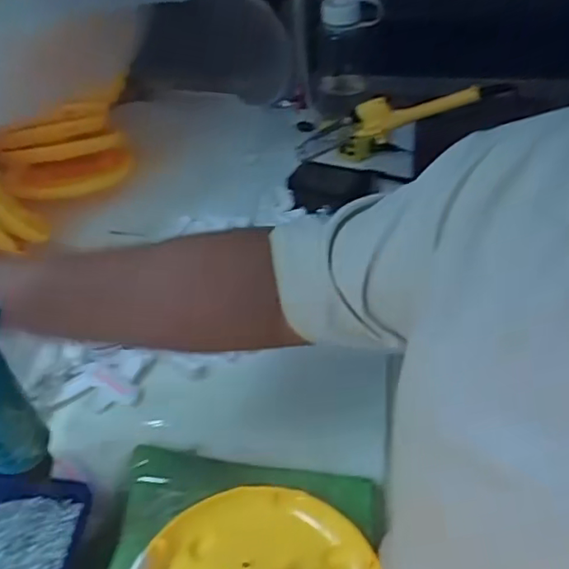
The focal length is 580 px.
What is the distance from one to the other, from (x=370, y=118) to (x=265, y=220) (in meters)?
0.188

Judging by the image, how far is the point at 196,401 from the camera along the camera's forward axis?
584 millimetres

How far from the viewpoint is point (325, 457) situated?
1.713ft

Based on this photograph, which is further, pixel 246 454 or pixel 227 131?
pixel 227 131

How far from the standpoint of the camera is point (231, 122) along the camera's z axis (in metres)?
0.881

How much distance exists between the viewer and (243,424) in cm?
56.7

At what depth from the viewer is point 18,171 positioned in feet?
2.641

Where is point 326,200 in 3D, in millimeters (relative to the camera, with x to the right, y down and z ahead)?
(56, -110, 770)

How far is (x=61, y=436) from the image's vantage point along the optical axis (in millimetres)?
555

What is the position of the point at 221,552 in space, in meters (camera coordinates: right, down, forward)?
(-0.049, 0.207, 0.452)

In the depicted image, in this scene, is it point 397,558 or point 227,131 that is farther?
point 227,131

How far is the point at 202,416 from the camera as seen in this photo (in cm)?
57.3

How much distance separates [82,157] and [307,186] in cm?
32.5

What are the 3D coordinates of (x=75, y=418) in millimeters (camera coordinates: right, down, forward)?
(-205, 131, 573)

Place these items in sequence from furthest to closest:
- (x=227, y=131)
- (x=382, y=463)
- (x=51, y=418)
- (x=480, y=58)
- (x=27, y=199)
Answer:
1. (x=480, y=58)
2. (x=227, y=131)
3. (x=27, y=199)
4. (x=51, y=418)
5. (x=382, y=463)

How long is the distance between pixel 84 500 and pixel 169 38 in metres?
0.716

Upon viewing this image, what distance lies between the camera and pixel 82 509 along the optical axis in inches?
18.07

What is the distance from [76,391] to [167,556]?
0.718ft

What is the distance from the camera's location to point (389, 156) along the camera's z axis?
0.858 meters

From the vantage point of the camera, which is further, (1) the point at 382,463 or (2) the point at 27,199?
(2) the point at 27,199

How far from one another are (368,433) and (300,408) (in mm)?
74

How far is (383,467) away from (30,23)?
549 mm

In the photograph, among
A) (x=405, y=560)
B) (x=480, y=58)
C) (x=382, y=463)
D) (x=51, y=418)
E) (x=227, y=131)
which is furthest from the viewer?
(x=480, y=58)
